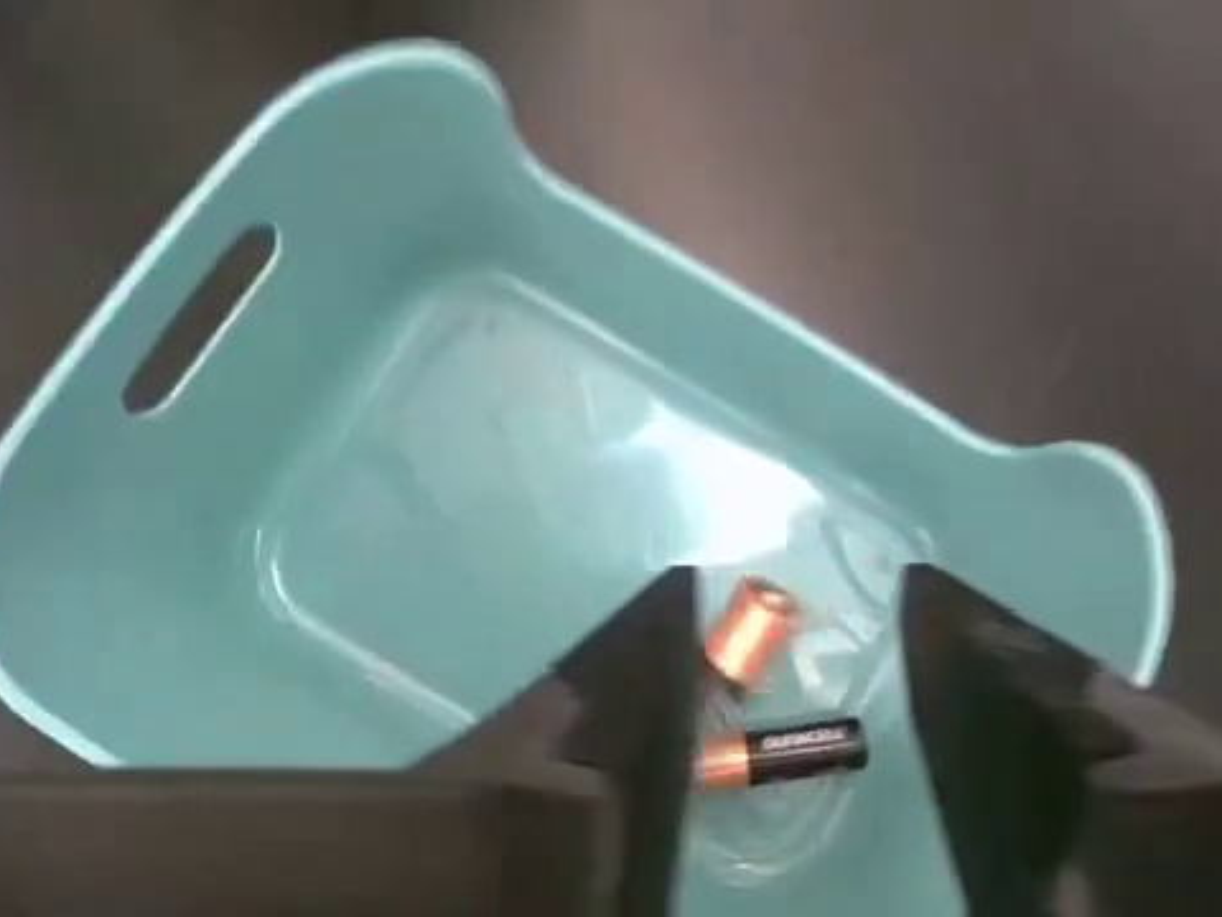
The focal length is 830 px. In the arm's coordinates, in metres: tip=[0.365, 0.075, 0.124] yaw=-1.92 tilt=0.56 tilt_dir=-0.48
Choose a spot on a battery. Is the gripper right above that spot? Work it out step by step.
Battery: at (752, 632)
Spot straight below the gripper: (718, 615)
Error right in the image: about 0.008 m
Error up in the image: about -0.005 m
Image right, in the arm's axes = (cos(yaw), sin(yaw)) = (cos(-1.92), sin(-1.92)) = (-0.342, -0.940)
Image up, in the arm's axes = (-sin(yaw), cos(yaw)) = (0.940, -0.342)
Move = error right * image right + error up * image up = 0.008 * (-0.342, -0.940) + (-0.005) * (0.940, -0.342) = (-0.007, -0.006) m
Goal = tip + move = (0.365, 0.075) + (-0.007, -0.006) = (0.358, 0.069) m
Length of the move = sqrt((-0.007)^2 + (-0.006)^2) = 0.009 m
Lined up (within 0.02 m)? 0.009 < 0.02, so yes
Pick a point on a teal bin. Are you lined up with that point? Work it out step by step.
Teal bin: at (492, 416)
Spot straight below the gripper: (718, 615)
Error right in the image: about -0.064 m
Error up in the image: about 0.056 m
Image right, in the arm's axes = (cos(yaw), sin(yaw)) = (cos(-1.92), sin(-1.92)) = (-0.342, -0.940)
Image up, in the arm's axes = (-sin(yaw), cos(yaw)) = (0.940, -0.342)
Move = error right * image right + error up * image up = -0.064 * (-0.342, -0.940) + 0.056 * (0.940, -0.342) = (0.075, 0.041) m
Goal = tip + move = (0.365, 0.075) + (0.075, 0.041) = (0.440, 0.116) m
Length of the move = sqrt(0.075^2 + 0.041^2) = 0.085 m
Lined up (within 0.02 m)? 0.085 >= 0.02, so no
